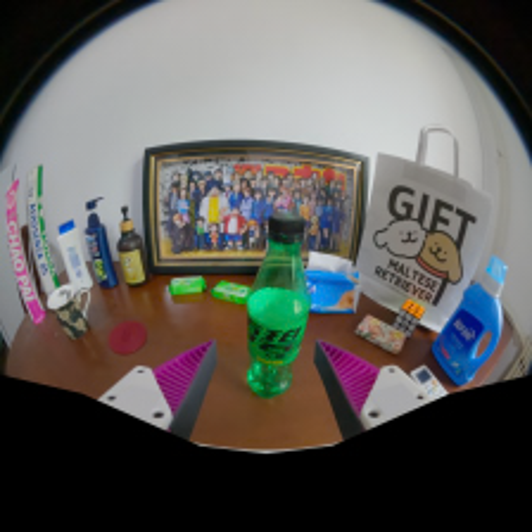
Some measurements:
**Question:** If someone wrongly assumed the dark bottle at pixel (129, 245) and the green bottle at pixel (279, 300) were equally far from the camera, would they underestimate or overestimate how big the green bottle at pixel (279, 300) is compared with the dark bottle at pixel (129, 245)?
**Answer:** Overestimate

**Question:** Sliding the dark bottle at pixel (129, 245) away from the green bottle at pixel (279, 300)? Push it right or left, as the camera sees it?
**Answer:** Left

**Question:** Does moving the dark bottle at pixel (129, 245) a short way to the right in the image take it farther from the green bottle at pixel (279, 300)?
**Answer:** No

